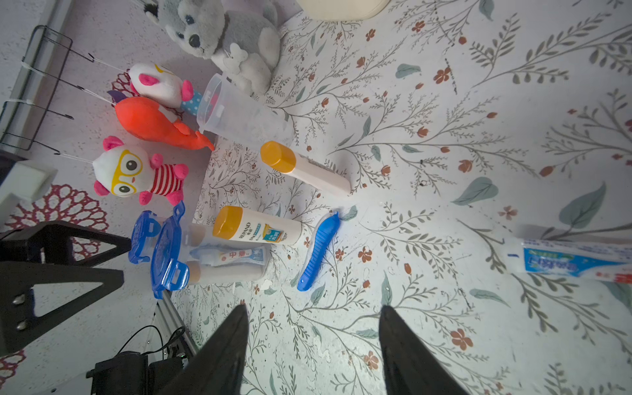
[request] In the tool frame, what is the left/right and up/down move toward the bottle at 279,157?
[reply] left by 0.033 m, then up by 0.024 m
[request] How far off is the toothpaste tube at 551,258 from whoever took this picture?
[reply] approx. 0.146 m
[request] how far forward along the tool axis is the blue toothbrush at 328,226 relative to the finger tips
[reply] approx. 0.170 m
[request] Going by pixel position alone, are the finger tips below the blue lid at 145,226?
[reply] yes
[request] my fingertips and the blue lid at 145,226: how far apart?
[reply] approx. 0.430 m
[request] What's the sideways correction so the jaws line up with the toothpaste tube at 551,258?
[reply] right by 0.157 m
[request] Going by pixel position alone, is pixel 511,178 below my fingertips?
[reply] no
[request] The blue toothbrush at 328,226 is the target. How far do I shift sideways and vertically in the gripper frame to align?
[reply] right by 0.016 m, then down by 0.073 m
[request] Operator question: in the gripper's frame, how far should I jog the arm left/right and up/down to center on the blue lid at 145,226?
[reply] left by 0.306 m, then down by 0.141 m
